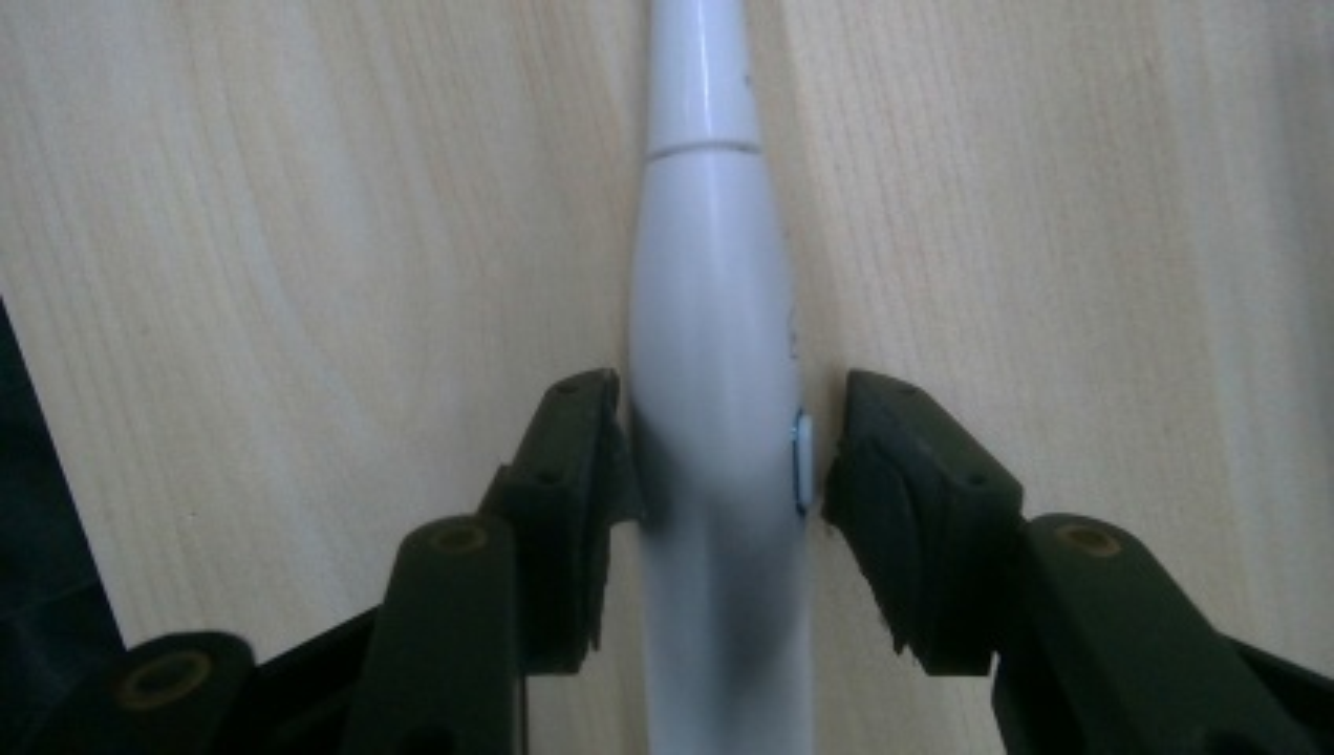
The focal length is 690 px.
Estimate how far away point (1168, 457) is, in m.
0.111
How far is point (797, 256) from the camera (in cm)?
10.9
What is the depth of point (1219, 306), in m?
0.107
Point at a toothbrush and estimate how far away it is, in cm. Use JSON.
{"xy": [718, 419], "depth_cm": 8.5}
